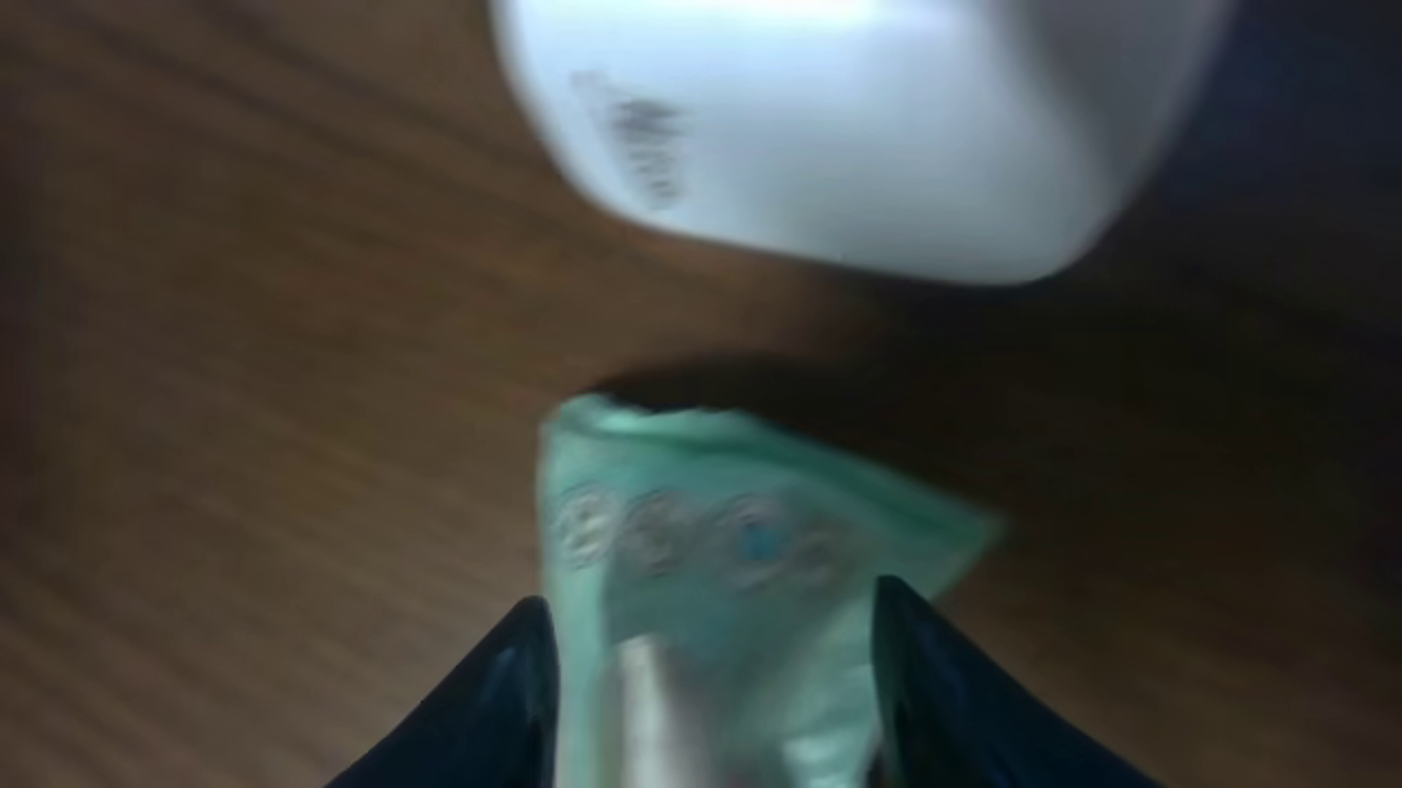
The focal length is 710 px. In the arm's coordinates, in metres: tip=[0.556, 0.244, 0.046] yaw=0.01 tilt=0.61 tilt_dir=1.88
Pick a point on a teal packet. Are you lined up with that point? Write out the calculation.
Teal packet: pixel (728, 528)
Spot straight below the gripper: (735, 610)
Offset right in the image ~ -0.002 m
Offset up in the image ~ 0.014 m
Image right, in the arm's axes = (cos(yaw), sin(yaw)) = (cos(0.01), sin(0.01)) = (1.000, 0.010)
Image up, in the arm's axes = (-sin(yaw), cos(yaw)) = (-0.010, 1.000)
Move = offset right * image right + offset up * image up = -0.002 * (1.000, 0.010) + 0.014 * (-0.010, 1.000) = (-0.002, 0.014) m
Goal = tip + move = (0.556, 0.244) + (-0.002, 0.014) = (0.554, 0.258) m
Distance to move = sqrt((-0.002)**2 + 0.014**2) = 0.014 m
Lined up (within 0.02 m)? 0.014 < 0.02, so yes
